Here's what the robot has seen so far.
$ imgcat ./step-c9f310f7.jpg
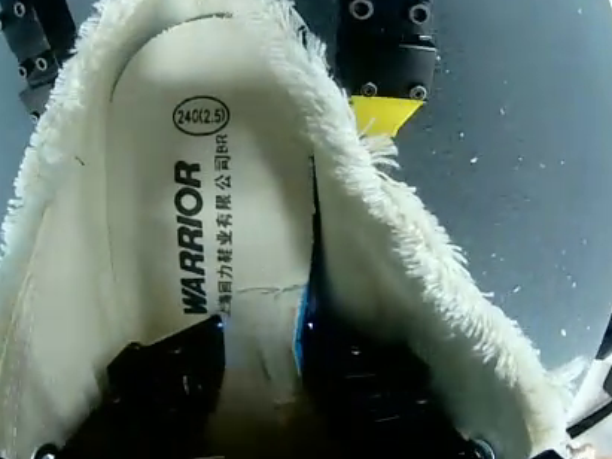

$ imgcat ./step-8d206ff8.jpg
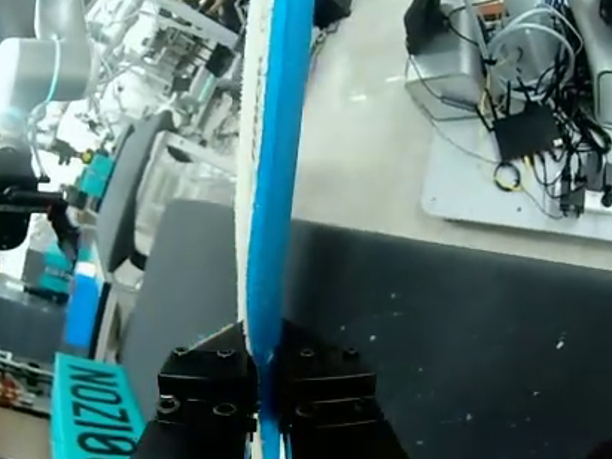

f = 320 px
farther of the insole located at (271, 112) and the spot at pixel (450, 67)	the spot at pixel (450, 67)
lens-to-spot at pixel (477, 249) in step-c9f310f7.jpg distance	11.8 centimeters
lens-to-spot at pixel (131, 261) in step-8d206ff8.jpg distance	114.6 centimeters
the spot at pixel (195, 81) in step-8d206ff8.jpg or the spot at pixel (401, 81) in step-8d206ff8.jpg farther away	the spot at pixel (195, 81) in step-8d206ff8.jpg
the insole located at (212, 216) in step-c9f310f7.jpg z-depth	8.8 centimeters
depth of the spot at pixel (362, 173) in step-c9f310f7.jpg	7.1 centimeters
